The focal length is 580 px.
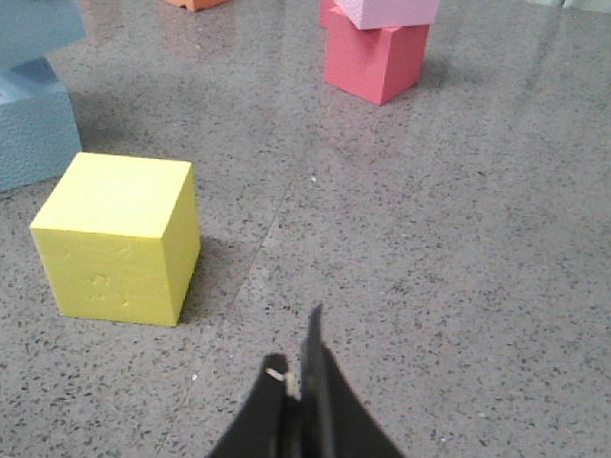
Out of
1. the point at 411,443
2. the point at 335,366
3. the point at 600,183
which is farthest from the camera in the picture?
the point at 600,183

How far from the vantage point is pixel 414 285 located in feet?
1.08

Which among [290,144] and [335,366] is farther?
[290,144]

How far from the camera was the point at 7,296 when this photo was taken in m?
0.31

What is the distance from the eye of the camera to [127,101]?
468 millimetres

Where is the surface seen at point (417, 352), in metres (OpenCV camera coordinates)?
(0.056, 0.062, 0.295)

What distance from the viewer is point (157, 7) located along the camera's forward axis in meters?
0.61

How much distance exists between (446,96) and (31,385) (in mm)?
383

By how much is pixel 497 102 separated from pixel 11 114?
0.37 metres

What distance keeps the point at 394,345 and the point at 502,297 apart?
0.07 meters

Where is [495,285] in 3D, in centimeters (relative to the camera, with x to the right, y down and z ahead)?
(10.7, 3.2, 33.4)

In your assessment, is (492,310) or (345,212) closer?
(492,310)

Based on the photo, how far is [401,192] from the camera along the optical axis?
39.5 cm

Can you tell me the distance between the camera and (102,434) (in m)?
0.25

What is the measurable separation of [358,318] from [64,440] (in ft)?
0.50

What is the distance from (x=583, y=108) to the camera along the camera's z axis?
495mm

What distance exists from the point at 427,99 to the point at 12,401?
14.96 inches

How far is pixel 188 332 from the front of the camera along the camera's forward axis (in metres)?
0.30

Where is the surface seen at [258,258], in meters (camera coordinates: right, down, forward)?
(-0.028, 0.017, 0.340)

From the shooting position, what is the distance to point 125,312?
0.963 feet

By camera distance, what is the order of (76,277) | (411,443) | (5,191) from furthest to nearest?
(5,191) > (76,277) > (411,443)

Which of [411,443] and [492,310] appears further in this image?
[492,310]
